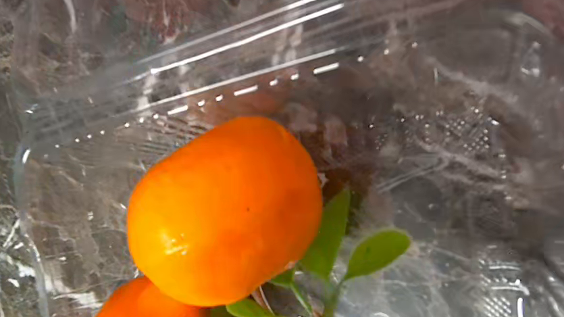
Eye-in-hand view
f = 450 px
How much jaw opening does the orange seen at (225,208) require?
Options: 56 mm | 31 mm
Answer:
56 mm
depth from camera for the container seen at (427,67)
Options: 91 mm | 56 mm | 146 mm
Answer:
146 mm
